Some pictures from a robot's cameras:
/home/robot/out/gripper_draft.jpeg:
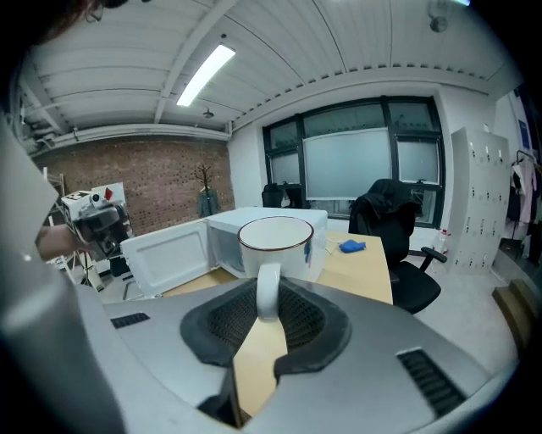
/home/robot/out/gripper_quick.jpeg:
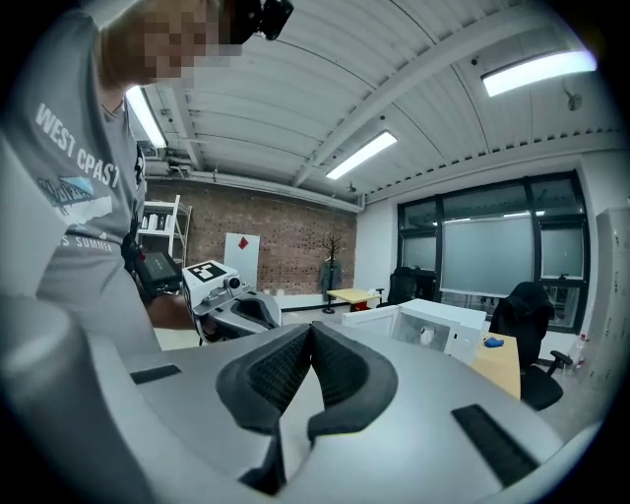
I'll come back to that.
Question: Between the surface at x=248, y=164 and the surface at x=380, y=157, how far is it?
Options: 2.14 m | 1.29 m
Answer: 2.14 m

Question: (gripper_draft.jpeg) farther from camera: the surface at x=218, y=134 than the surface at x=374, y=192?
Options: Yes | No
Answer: Yes

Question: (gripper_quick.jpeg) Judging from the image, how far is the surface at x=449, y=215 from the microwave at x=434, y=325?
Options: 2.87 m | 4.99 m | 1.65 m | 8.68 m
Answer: 2.87 m

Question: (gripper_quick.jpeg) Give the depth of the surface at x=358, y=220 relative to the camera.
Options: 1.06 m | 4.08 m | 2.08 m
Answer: 4.08 m

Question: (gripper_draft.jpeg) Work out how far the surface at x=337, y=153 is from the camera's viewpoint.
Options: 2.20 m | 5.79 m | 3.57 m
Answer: 2.20 m

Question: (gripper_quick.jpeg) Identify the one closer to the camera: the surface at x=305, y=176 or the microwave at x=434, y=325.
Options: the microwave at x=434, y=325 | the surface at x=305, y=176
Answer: the microwave at x=434, y=325

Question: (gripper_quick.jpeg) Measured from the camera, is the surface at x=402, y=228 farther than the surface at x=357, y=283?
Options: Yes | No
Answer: No

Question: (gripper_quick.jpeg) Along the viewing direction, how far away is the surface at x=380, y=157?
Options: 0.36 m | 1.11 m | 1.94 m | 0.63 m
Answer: 1.94 m

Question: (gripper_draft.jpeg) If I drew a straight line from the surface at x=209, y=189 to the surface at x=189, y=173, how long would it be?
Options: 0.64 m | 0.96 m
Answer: 0.64 m

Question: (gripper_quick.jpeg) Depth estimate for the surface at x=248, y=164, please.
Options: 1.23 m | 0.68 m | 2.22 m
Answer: 2.22 m

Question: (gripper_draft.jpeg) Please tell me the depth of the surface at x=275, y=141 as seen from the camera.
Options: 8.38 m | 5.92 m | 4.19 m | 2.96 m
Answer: 2.96 m

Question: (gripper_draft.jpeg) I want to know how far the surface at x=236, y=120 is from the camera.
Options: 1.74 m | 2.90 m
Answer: 2.90 m

